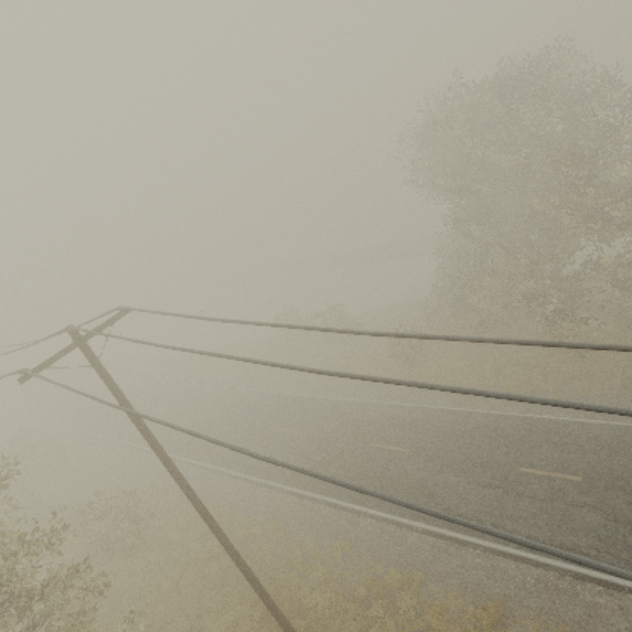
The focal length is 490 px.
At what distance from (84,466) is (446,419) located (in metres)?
24.4

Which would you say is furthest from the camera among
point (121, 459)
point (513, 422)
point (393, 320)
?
point (393, 320)

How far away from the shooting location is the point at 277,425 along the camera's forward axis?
29398 mm

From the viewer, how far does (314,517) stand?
21369mm

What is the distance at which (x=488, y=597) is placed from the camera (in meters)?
15.2

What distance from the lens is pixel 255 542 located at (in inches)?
839

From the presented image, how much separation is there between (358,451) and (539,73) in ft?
66.1

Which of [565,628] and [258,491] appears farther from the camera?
[258,491]

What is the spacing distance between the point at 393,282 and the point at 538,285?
25.9 metres

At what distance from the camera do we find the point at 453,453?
70.2 ft

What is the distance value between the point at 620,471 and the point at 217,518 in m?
17.0

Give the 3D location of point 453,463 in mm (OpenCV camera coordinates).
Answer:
(5830, 6251, 20763)

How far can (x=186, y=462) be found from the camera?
29.7 meters

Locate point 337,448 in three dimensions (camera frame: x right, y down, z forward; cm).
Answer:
(111, 669, 2496)

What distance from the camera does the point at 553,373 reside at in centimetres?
2450

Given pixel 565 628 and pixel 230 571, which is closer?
pixel 565 628

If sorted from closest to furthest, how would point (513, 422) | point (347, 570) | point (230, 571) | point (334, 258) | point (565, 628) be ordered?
point (565, 628) → point (347, 570) → point (230, 571) → point (513, 422) → point (334, 258)

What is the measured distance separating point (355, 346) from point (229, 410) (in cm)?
1008

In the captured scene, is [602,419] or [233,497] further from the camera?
[233,497]
